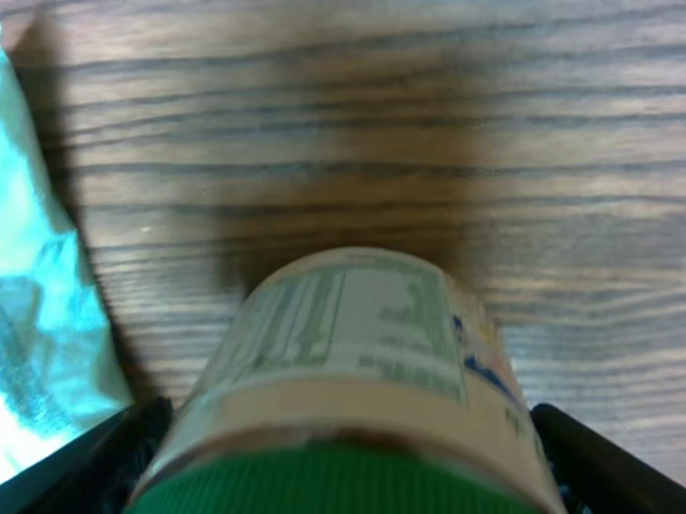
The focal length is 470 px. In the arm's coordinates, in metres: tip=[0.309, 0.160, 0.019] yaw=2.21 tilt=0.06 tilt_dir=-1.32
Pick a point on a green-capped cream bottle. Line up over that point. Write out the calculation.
Green-capped cream bottle: pixel (352, 373)
Spot straight below the gripper: (353, 350)
Offset right in the image ≈ 0.003 m
Offset up in the image ≈ 0.029 m (measured in the arm's xy plane; from this camera angle, the point appears below the landing spot)
Image right, in the arm's axes = (cos(yaw), sin(yaw)) = (cos(2.21), sin(2.21)) = (-0.597, 0.803)
Image up, in the arm's axes = (-sin(yaw), cos(yaw)) = (-0.803, -0.597)
Move = offset right × image right + offset up × image up = 0.003 × (-0.597, 0.803) + 0.029 × (-0.803, -0.597) = (-0.025, -0.015) m
New position = tip + move = (0.309, 0.160) + (-0.025, -0.015) = (0.284, 0.145) m
Distance to move = √((-0.025)² + (-0.015)²) = 0.029 m
Lined up already (within 0.02 m)? 0.029 ≥ 0.02, so no
